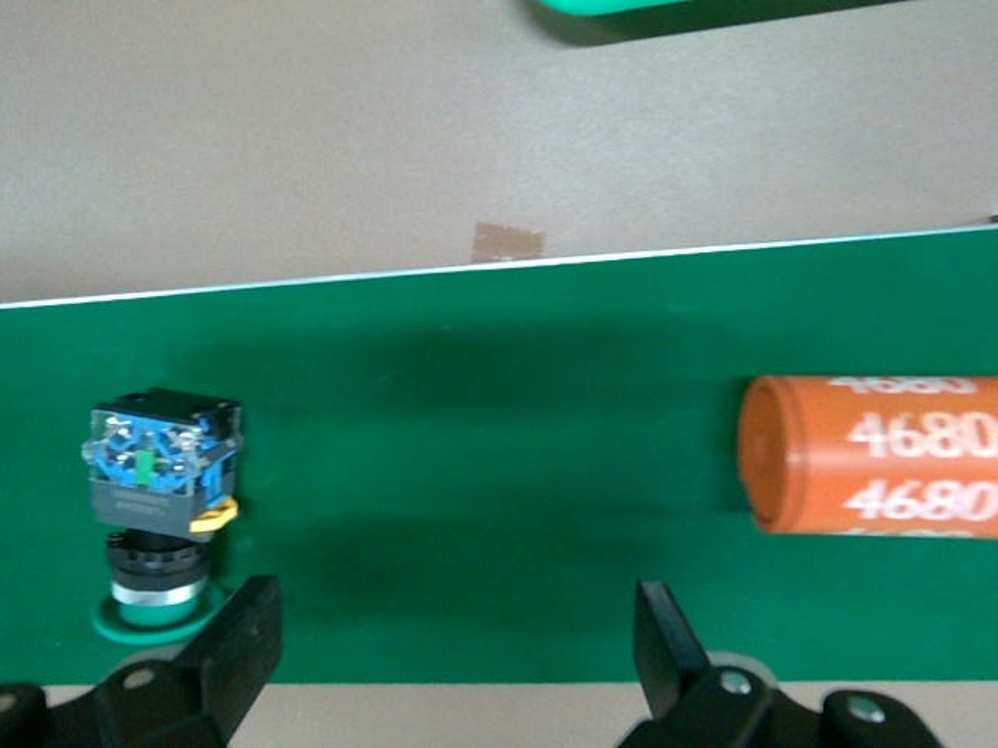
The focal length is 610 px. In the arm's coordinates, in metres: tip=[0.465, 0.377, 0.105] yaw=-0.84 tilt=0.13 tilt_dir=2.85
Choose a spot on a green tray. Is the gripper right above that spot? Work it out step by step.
Green tray: at (487, 448)
Spot straight below the gripper: (483, 528)
Gap right in the picture ≈ 0.002 m
Gap up in the picture ≈ 0.029 m
Picture right, in the arm's axes = (cos(yaw), sin(yaw)) = (cos(-0.84), sin(-0.84)) = (0.667, -0.745)
Picture up, in the arm's axes = (-sin(yaw), cos(yaw)) = (0.745, 0.667)
Move = gap right × picture right + gap up × picture up = 0.002 × (0.667, -0.745) + 0.029 × (0.745, 0.667) = (0.023, 0.018) m
Goal = tip + move = (0.465, 0.377) + (0.023, 0.018) = (0.488, 0.395) m
Length of the move = √(0.023² + 0.018²) = 0.029 m
Lined up (within 0.02 m)? 0.029 ≥ 0.02, so no
